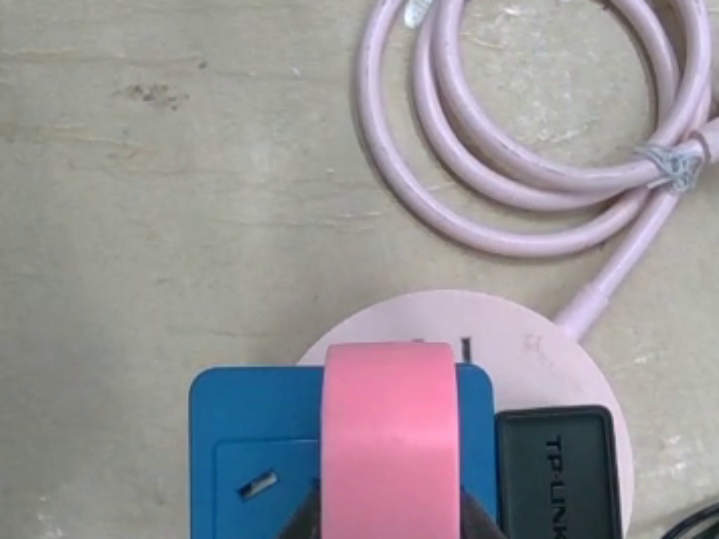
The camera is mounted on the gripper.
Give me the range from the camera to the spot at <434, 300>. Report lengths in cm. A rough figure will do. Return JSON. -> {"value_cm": 23}
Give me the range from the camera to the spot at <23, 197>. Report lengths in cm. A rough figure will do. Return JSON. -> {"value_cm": 26}
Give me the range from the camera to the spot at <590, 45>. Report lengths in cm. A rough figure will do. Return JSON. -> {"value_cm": 28}
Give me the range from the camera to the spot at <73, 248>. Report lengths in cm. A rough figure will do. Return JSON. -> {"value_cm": 26}
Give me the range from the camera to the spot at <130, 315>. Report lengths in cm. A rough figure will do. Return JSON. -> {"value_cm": 25}
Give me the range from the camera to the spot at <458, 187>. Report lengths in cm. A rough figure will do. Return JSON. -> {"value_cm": 27}
